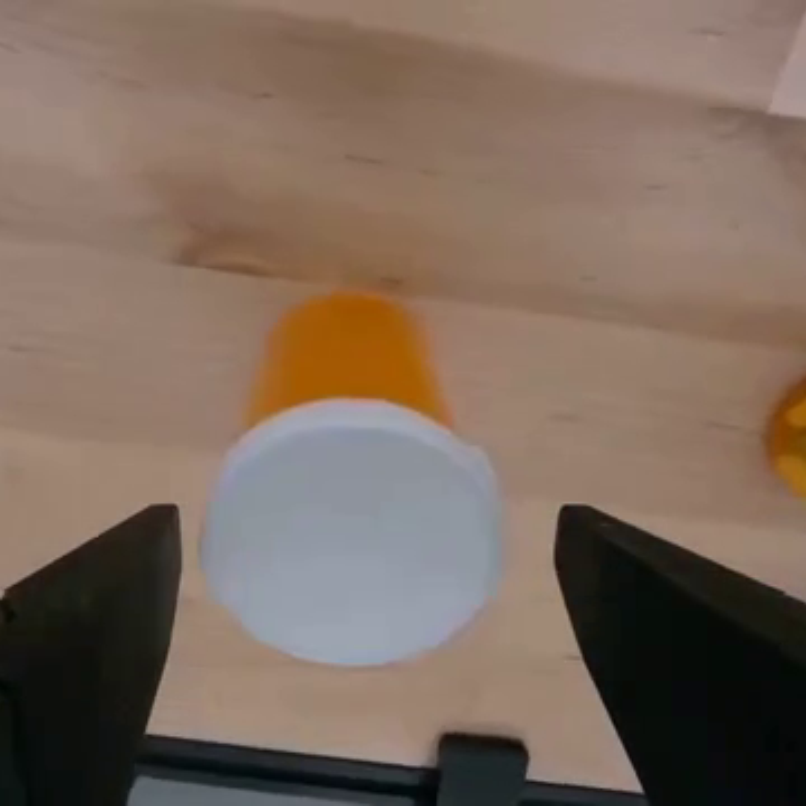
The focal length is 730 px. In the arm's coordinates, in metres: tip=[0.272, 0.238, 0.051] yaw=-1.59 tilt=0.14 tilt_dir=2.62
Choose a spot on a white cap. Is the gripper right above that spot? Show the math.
White cap: at (350, 547)
Where the gripper would land: (377, 531)
Gap right in the image ≈ -0.004 m
Gap up in the image ≈ 0.001 m
Image right, in the arm's axes = (cos(yaw), sin(yaw)) = (cos(-1.59), sin(-1.59)) = (-0.019, -1.000)
Image up, in the arm's axes = (-sin(yaw), cos(yaw)) = (1.000, -0.019)
Move = gap right × image right + gap up × image up = -0.004 × (-0.019, -1.000) + 0.001 × (1.000, -0.019) = (0.001, 0.004) m
Goal = tip + move = (0.272, 0.238) + (0.001, 0.004) = (0.273, 0.242) m
Length of the move = √(0.001² + 0.004²) = 0.004 m
Lined up (within 0.02 m)? 0.004 < 0.02, so yes
